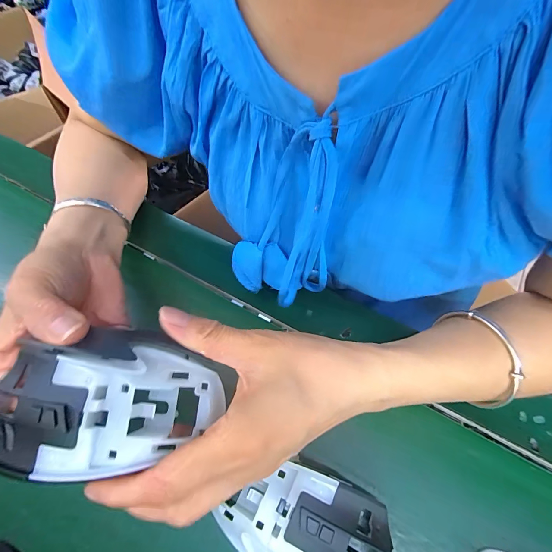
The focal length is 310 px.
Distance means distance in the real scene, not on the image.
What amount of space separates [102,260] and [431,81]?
0.227 metres

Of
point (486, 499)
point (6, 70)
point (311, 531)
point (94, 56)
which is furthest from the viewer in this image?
point (6, 70)

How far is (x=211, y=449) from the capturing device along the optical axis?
0.447 ft

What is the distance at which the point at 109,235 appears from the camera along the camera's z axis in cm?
26.1

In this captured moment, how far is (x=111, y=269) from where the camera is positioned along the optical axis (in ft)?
0.765

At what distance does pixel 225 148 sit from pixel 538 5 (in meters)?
0.164

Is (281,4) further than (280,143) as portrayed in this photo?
No

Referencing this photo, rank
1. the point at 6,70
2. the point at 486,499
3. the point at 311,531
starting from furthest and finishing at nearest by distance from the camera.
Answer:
the point at 6,70 > the point at 486,499 > the point at 311,531

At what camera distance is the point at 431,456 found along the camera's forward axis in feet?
0.697

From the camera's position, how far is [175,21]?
0.179 metres

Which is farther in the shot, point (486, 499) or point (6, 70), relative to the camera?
point (6, 70)

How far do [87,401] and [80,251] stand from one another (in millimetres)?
121

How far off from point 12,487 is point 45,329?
0.161 metres

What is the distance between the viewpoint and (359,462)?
21.1 centimetres

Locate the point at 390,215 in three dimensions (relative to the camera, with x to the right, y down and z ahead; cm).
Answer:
(6.5, -3.4, 18.0)

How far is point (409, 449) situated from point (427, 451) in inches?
0.46

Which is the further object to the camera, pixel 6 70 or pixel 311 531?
pixel 6 70

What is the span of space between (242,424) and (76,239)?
0.597ft

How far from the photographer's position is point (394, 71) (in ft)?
0.471

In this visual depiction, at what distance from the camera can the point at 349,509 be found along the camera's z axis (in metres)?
0.179

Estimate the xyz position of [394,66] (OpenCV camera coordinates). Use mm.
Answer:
(53, -93, 143)

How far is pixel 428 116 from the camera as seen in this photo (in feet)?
0.475

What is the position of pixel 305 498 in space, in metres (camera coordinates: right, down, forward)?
(0.017, 0.130, 0.176)
